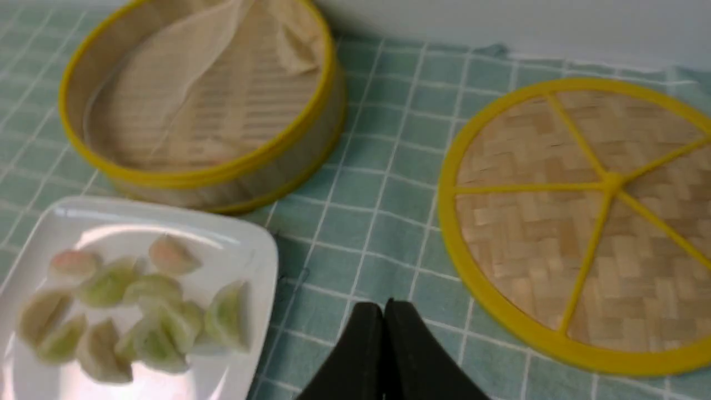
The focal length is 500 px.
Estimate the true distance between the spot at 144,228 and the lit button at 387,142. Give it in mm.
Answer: Can't see any lit button
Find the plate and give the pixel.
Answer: 110,222
